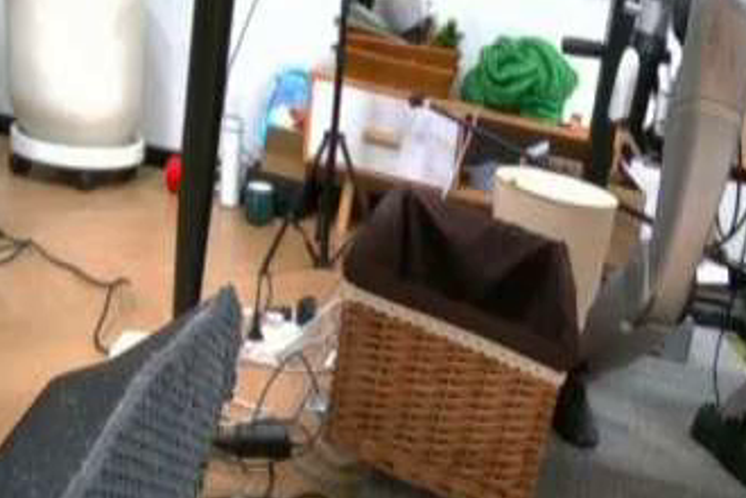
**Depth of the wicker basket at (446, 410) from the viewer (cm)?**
about 97.3 centimeters

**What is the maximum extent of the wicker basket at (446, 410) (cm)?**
about 28.7 centimeters

